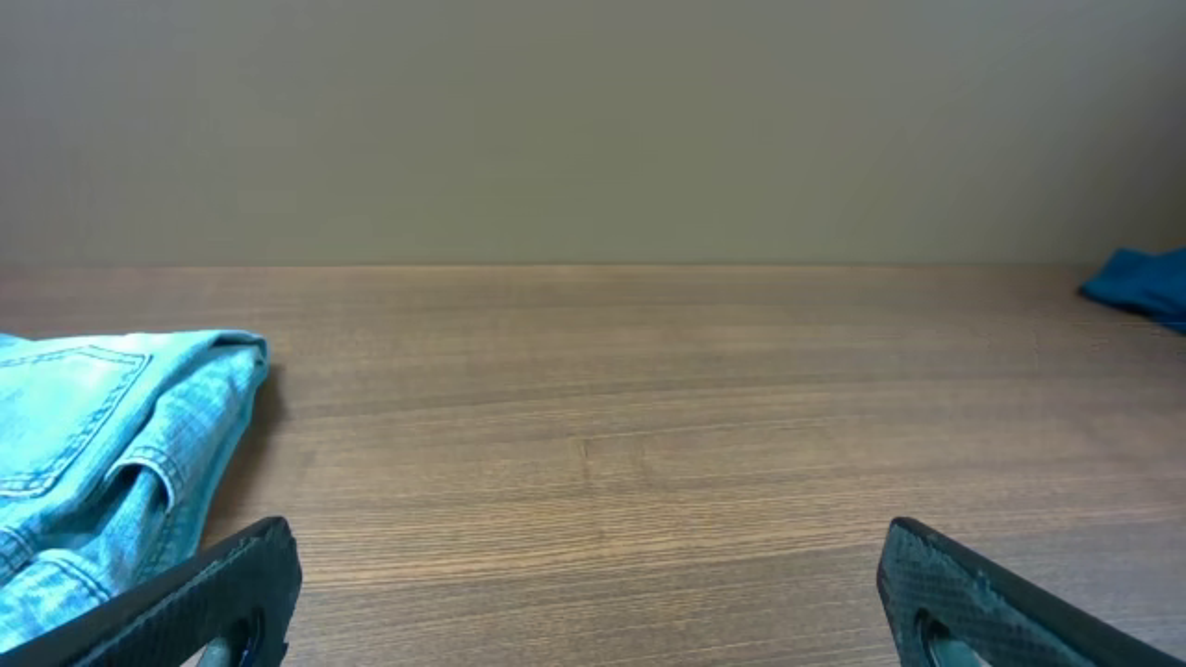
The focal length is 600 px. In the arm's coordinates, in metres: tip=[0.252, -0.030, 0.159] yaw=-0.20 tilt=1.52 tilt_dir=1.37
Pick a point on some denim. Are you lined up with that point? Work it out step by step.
Denim: pixel (125, 406)
Spot straight below the gripper: below the image
Error right in the image ~ -0.240 m
Error up in the image ~ 0.189 m
Image right, in the arm's axes = (cos(yaw), sin(yaw)) = (cos(-0.20), sin(-0.20)) = (0.980, -0.199)
Image up, in the arm's axes = (-sin(yaw), cos(yaw)) = (0.199, 0.980)
Move = error right * image right + error up * image up = -0.240 * (0.980, -0.199) + 0.189 * (0.199, 0.980) = (-0.198, 0.233) m
Target = tip + move = (0.252, -0.030) + (-0.198, 0.233) = (0.054, 0.203) m
Length of the move = sqrt((-0.198)**2 + 0.233**2) = 0.306 m
Lined up (within 0.02 m)? 0.306 >= 0.02, so no
